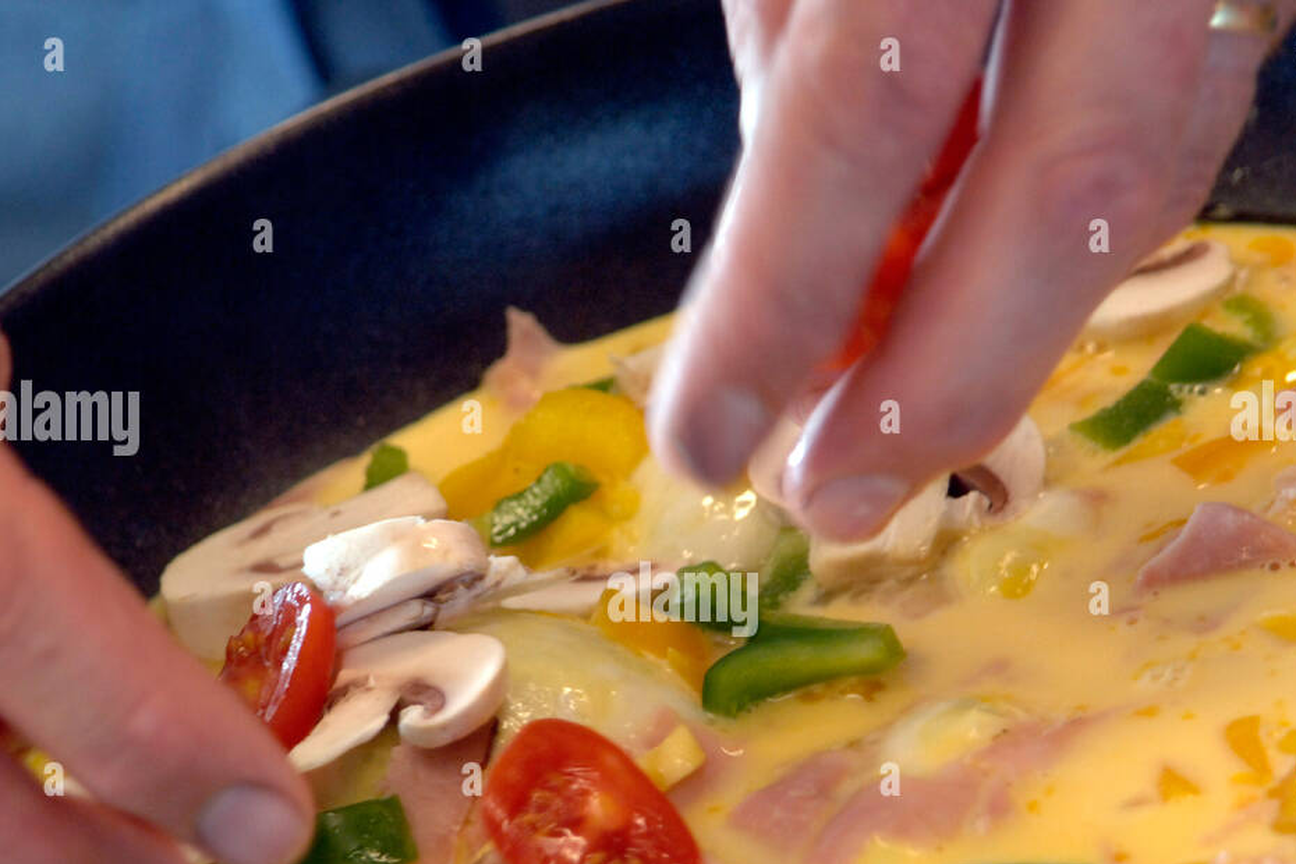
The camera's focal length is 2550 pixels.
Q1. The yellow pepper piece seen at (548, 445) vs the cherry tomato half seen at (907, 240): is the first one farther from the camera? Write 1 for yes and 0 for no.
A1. 1

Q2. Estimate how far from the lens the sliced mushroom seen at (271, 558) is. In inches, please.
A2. From the lens, the sliced mushroom seen at (271, 558) is about 13.3 inches away.

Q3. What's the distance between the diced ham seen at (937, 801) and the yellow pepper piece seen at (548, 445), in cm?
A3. The vector from the diced ham seen at (937, 801) to the yellow pepper piece seen at (548, 445) has a length of 9.9 centimeters.

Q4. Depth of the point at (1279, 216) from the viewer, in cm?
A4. Seen from the camera, the point at (1279, 216) lies at a depth of 37.5 centimeters.

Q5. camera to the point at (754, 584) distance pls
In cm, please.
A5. From the lens, the point at (754, 584) is about 32.3 centimeters away.

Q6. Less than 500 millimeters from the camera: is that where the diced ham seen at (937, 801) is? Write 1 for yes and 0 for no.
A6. 1

